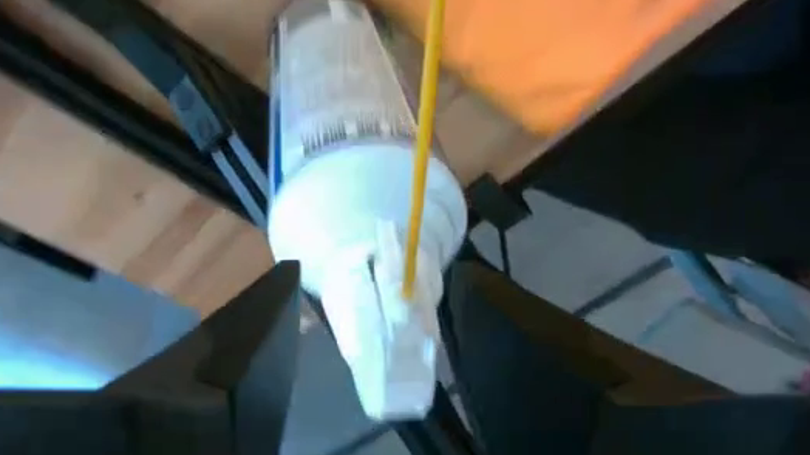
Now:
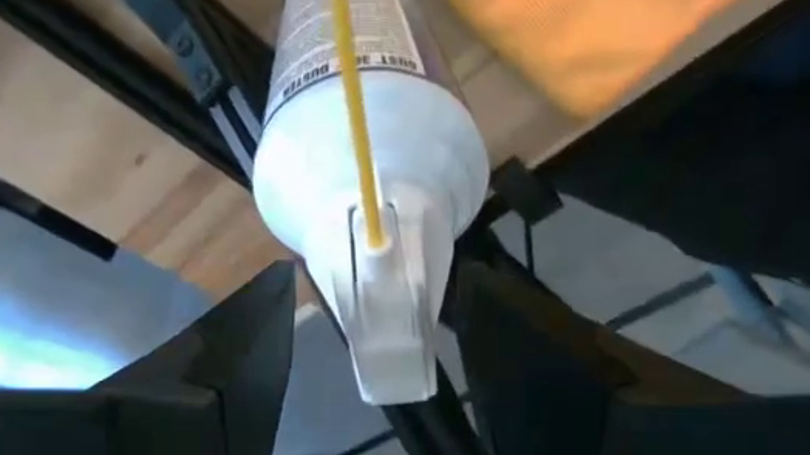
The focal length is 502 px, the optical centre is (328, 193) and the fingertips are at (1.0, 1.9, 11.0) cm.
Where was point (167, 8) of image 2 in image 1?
[168, 66]
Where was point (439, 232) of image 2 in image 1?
[430, 272]
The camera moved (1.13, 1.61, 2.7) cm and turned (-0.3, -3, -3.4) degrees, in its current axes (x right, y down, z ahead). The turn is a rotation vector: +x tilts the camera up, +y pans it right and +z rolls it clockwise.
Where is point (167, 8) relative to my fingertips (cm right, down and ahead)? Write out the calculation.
Same point in image 1: (168, 66)
Lens distortion: small
Without the rotation = (168, 66) rotated by (0.3, 3, 3.4) degrees = (204, 57)
Parallax in y = 57 - 8 = 49 px
Pixels from centre = 57 - 193 = -136 px
Depth = (focal length * move down - pixels from centre * move ahead) / parallax = (502 * 1.61 - (-136) * 2.7) / 49 = (808.22 - (-367.2)) / 49 = 1175.42 / 49 = 24.0 cm
Right of the camera = (x - centre x) * depth / focal length = (167 - 328) * 24.0 / 502 = -7.7 cm
Down from the camera = (y - centre y) * depth / focal length = (8 - 193) * 24.0 / 502 = -8.8 cm
From the fingertips = (right, down, depth) - fingertips = (-7.7, -8.8, 24.0) - (1.0, 1.9, 11.0) = (-8.7, -10.7, 13.0) cm
Between the fingers? no
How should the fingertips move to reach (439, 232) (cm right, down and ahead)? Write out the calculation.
Same point in image 1: (430, 272)
Lens distortion: small
Without the rotation = (430, 272) rotated by (0.3, 3, 3.4) degrees = (453, 277)
Parallax in y = 277 - 232 = 45 px
Pixels from centre = 277 - 193 = 84 px
Depth = (focal length * move down - pixels from centre * move ahead) / parallax = (502 * 1.61 - 84 * 2.7) / 45 = (808.22 - 226.8) / 45 = 581.42 / 45 = 12.9 cm
Right of the camera = (x - centre x) * depth / focal length = (439 - 328) * 12.9 / 502 = 2.9 cm
Down from the camera = (y - centre y) * depth / focal length = (232 - 193) * 12.9 / 502 = 1.0 cm
From the fingertips = (right, down, depth) - fingertips = (2.9, 1.0, 12.9) - (1.0, 1.9, 11.0) = (1.9, -0.9, 1.9) cm
Between the fingers? no
